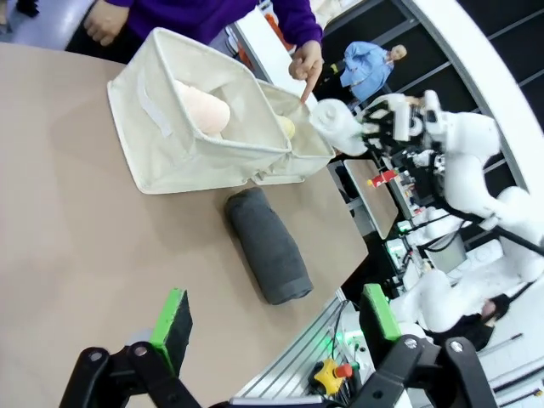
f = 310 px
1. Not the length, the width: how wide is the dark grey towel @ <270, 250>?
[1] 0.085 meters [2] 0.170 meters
[1] 0.085 meters
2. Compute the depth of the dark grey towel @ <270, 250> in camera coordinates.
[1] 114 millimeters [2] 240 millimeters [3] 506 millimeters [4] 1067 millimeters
[3] 506 millimeters
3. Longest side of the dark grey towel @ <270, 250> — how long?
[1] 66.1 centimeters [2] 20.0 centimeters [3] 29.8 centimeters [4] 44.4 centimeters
[2] 20.0 centimeters
